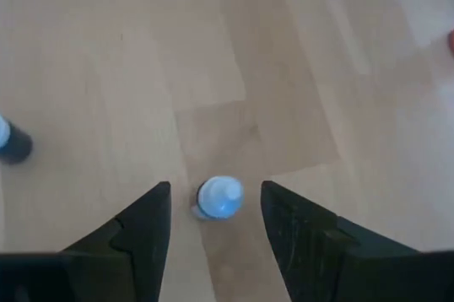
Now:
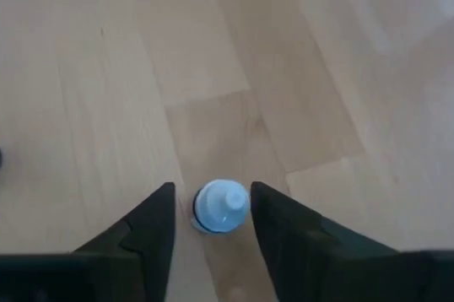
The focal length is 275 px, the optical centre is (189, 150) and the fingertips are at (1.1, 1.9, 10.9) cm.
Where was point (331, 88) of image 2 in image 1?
[315, 103]
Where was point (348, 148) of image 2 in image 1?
[326, 155]
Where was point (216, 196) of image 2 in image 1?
[217, 188]
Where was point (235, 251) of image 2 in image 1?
[229, 234]
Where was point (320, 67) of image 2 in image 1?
[307, 82]
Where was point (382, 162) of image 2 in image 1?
[354, 170]
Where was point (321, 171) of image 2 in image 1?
[303, 174]
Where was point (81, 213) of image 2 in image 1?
[98, 199]
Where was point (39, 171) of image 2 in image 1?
[64, 159]
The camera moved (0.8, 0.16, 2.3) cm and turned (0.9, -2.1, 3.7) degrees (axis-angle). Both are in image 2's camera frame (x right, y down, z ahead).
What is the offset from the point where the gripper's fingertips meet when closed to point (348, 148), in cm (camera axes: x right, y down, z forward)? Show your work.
Same point in image 1: (326, 155)
Lens distortion: small
Without the rotation = (326, 155) rotated by (-0.9, 2.1, -3.7) degrees = (339, 150)
Parallax in x = 339 − 348 = -9 px, too small to triangulate
Estimated depth ≈ 14.2 cm
Right of the camera = (x − centre x) × depth ÷ focal length = (348 − 189) × 14.2 ÷ 275 = 8.2 cm
Down from the camera = (y − centre y) × depth ÷ focal length = (148 − 150) × 14.2 ÷ 275 = -0.1 cm
From the fingertips = (right, down, depth) − fingertips = (8.2, -0.1, 14.2) − (1.1, 1.9, 10.9) = (7.1, -2.0, 3.3) cm
If I closed now, would that point be between the fingertips? no
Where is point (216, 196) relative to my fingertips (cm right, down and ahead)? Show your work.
Same point in image 1: (217, 188)
Lens distortion: small
Without the rotation = (217, 188) rotated by (-0.9, 2.1, -3.7) degrees = (230, 190)
Parallax in x = 230 − 216 = 14 px
Pixels from centre = 230 − 189 = 41 px
Depth = (focal length × move right − pixels from centre × move ahead) ÷ parallax = (275 × 0.8 − 41 × 2.3) ÷ 14 = (220 − 94.3) ÷ 14 = 125.7 ÷ 14 = 9.0 cm
Right of the camera = (x − centre x) × depth ÷ focal length = (216 − 189) × 9.0 ÷ 275 = 0.9 cm
Down from the camera = (y − centre y) × depth ÷ focal length = (196 − 150) × 9.0 ÷ 275 = 1.5 cm
From the fingertips = (right, down, depth) − fingertips = (0.9, 1.5, 9.0) − (1.1, 1.9, 10.9) = (-0.2, -0.4, -1.9) cm
If I closed now, would that point be between the fingertips? maybe
